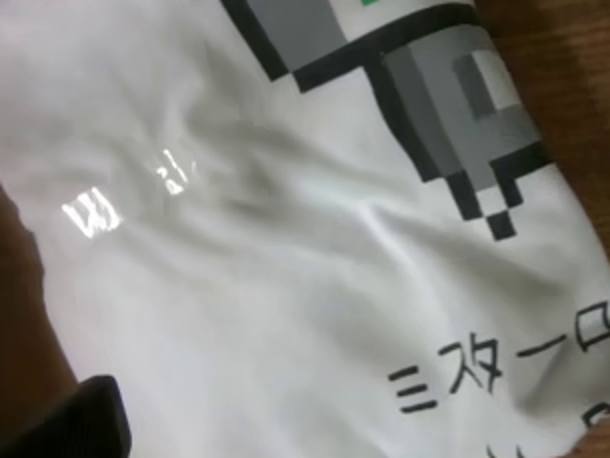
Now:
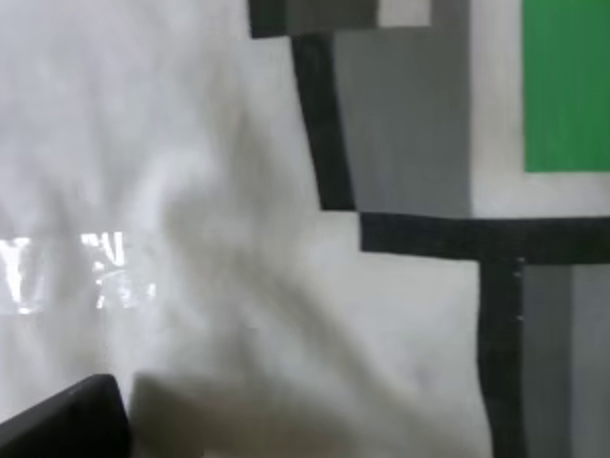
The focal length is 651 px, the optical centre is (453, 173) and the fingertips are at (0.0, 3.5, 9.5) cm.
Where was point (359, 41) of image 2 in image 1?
out of view
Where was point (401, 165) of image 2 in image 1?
[300, 34]
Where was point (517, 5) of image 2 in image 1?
out of view
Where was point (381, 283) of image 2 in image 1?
[319, 106]
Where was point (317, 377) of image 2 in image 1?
[306, 173]
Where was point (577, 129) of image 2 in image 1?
out of view
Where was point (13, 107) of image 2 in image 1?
[70, 106]
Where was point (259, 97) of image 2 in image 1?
[210, 30]
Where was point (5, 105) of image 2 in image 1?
[64, 107]
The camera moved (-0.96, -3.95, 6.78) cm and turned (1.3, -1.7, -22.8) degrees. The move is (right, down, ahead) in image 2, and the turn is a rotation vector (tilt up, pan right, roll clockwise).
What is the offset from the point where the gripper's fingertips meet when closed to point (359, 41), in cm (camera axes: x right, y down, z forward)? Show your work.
Match in image 1: out of view, so can't triangulate
Depth ≈ 8.8 cm
Right of the camera = (x − centre x) × depth ÷ focal length = (359 − 453) × 8.8 ÷ 651 = -1.3 cm
Down from the camera = (y − centre y) × depth ÷ focal length = (41 − 173) × 8.8 ÷ 651 = -1.8 cm
Offset = (right, down, depth) − fingertips = (-1.3, -1.8, 8.8) − (0.0, 3.5, 9.5) = (-1.3, -5.3, -0.7) cm
Would closing now pinch that exact spot? no
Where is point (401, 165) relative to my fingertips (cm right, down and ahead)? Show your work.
Match in image 1: (300, 34)
Lens distortion: small
With the camera's turn undone = (300, 34) rotated by (-1.3, 1.7, 22.8) degrees = (383, 6)
Parallax in y = 6 − 165 = -159 px
Pixels from centre = 6 − 173 = -167 px
Depth = (focal length × move down − pixels from centre × move ahead) ÷ parallax = (651 × (-3.95) − (-167) × 6.78) ÷ (-159) = (-2571.45 − (-1132.26)) ÷ (-159) = -1439.19 ÷ (-159) = 9.1 cm
Right of the camera = (x − centre x) × depth ÷ focal length = (401 − 453) × 9.1 ÷ 651 = -0.7 cm
Down from the camera = (y − centre y) × depth ÷ focal length = (165 − 173) × 9.1 ÷ 651 = -0.1 cm
Offset = (right, down, depth) − fingertips = (-0.7, -0.1, 9.1) − (0.0, 3.5, 9.5) = (-0.7, -3.6, -0.4) cm
Would closing now pinch that exact spot? no
